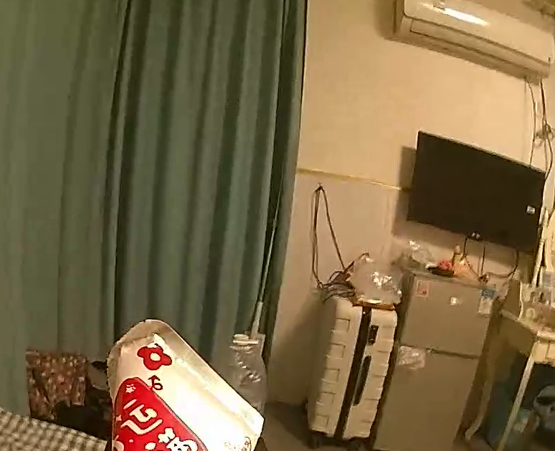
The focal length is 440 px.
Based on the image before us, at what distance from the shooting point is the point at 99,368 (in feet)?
6.577

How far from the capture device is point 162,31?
2.105 metres

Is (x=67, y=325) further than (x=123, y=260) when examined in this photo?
No

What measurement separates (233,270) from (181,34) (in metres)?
1.235

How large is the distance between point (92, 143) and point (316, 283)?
1.236 meters

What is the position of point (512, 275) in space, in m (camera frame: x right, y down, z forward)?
(1.195, 0.176, 2.012)

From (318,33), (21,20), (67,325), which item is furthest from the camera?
(318,33)

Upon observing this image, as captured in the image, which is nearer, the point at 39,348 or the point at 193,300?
the point at 39,348

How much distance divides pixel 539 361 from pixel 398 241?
0.850 m

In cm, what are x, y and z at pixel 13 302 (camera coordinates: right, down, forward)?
(-89.8, 23.2, 130.9)

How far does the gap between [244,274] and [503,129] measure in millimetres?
1536

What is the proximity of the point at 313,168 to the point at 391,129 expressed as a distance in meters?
0.432

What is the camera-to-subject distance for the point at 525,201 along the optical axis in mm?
1959

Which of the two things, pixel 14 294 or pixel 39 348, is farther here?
pixel 39 348

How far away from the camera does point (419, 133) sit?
1973mm

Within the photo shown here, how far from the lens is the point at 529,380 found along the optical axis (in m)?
1.624

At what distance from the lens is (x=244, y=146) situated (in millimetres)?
2116

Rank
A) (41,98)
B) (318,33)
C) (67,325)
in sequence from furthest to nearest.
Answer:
1. (318,33)
2. (67,325)
3. (41,98)

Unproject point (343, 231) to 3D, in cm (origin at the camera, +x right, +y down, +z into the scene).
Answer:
(31.1, 1.9, 207.8)

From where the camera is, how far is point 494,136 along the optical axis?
2.020 meters

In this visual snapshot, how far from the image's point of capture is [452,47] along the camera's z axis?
1.987 m

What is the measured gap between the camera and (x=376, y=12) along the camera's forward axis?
205.4cm

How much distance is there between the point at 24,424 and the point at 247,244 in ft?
5.345
